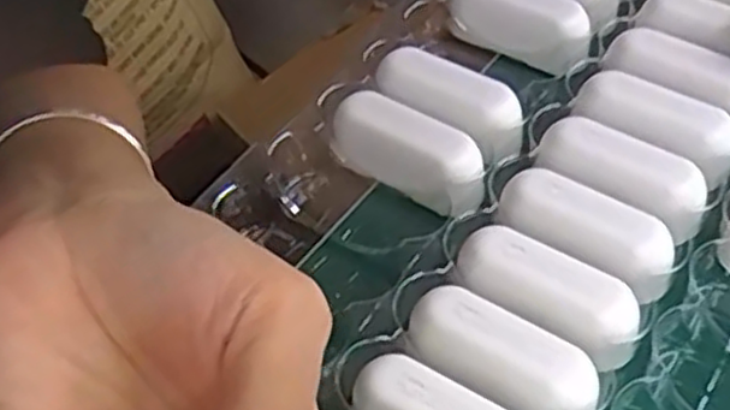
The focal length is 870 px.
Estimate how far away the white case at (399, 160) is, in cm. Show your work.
Edge pixels: (334, 114), (484, 190)
Actual size ≈ 6.4 cm
Size in the image = √((484 - 334)² + (190 - 114)²) = 168 px
Depth = focal length × actual size / size in the image = 870 × 6.4 / 168 = 33.1 cm
